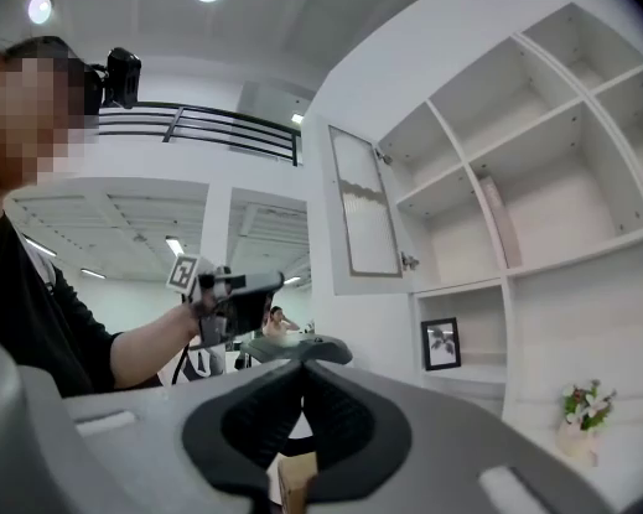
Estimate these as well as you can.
Of pixel column 321, row 273 and pixel column 302, row 271, which has the smaller depth? Use a full sentence.
=> Of the two, pixel column 321, row 273 and pixel column 302, row 271, the one nearest the camera is pixel column 321, row 273.
Depth estimate for pixel column 321, row 338, please. No need to be exact. Use a full sentence.
=> The distance between the lens and pixel column 321, row 338 is 3 ft.
What is the range offset of pixel column 155, row 197 behind pixel column 140, row 343? No need to be exact. Use a full sentence.
=> The depth of pixel column 155, row 197 minus the depth of pixel column 140, row 343 comes out to 5 ft.
For pixel column 258, row 204 and pixel column 280, row 346, whose distance to the camera is larger? Use a full sentence.
=> Between pixel column 258, row 204 and pixel column 280, row 346, the greater distance from the camera belongs to pixel column 258, row 204.
How far is it from pixel column 140, row 343 over to pixel column 155, row 197? No need to be exact. Use a full sentence.
=> A straight line from pixel column 140, row 343 to pixel column 155, row 197 would be 8 ft long.
